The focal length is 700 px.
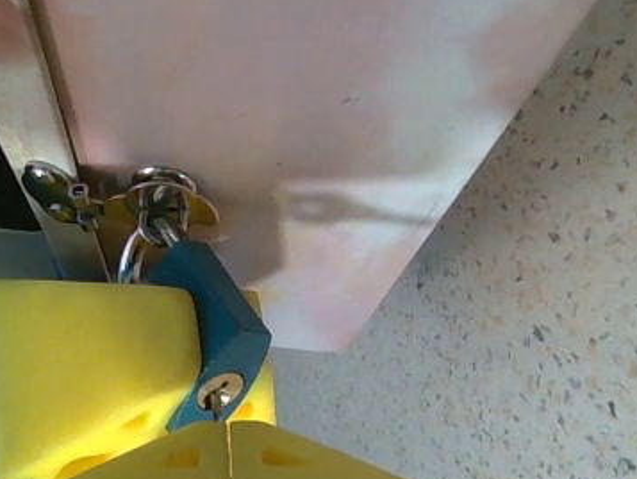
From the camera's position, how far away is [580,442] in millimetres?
179

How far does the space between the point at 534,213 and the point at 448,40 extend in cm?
10.9

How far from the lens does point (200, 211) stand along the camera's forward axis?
0.439 feet

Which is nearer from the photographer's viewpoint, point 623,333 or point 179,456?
point 179,456

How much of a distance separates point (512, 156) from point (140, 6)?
0.137m

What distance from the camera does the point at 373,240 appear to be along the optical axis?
149 millimetres

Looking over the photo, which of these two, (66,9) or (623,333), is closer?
(66,9)

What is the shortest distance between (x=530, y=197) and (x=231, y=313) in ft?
0.371

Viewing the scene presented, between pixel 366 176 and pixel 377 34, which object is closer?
pixel 377 34

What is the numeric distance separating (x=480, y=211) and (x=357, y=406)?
14.6cm

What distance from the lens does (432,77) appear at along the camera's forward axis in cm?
10.0

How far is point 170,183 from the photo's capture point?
0.122 metres

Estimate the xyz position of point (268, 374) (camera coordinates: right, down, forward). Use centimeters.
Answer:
(-0.9, 2.2, 11.7)

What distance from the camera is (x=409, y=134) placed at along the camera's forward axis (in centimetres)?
11.3

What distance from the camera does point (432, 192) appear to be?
130mm

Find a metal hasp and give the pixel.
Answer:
[157,192]

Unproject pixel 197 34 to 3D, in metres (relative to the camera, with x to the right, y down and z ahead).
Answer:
(-0.016, -0.027, 0.091)

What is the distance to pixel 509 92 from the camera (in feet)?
0.339

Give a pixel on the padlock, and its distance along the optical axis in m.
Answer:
(216, 320), 0.107 m
